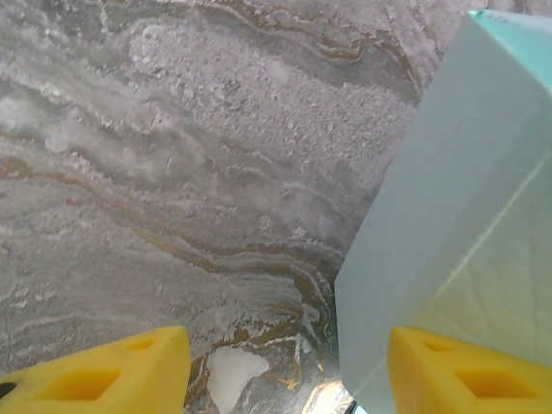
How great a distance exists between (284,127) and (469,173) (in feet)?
0.334

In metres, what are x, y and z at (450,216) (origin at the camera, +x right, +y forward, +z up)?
(0.036, 0.078, -0.002)

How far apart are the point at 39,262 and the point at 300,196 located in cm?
9.4

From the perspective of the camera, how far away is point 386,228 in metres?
0.111

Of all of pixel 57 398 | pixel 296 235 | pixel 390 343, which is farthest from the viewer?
pixel 296 235

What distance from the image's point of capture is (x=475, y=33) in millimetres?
80

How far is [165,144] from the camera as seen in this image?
0.136 meters

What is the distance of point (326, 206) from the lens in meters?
0.165

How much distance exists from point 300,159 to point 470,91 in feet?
0.299

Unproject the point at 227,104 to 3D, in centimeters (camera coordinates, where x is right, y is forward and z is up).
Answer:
(-2.0, 15.5, 4.1)

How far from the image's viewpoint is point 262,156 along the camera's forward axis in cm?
15.6

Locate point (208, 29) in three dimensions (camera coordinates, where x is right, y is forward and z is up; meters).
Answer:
(-0.029, 0.162, 0.075)

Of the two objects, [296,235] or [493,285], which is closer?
[493,285]

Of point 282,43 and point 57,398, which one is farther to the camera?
point 282,43

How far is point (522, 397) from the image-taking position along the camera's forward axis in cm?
6.3

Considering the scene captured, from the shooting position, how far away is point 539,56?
67mm

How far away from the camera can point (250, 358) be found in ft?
0.421

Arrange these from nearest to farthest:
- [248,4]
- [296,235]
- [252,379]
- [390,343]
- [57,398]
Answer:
[57,398]
[390,343]
[252,379]
[296,235]
[248,4]

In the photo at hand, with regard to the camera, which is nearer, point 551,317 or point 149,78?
point 551,317

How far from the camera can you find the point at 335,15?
209 mm

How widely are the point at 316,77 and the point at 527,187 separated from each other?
0.140 metres

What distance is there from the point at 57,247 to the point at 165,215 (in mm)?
33
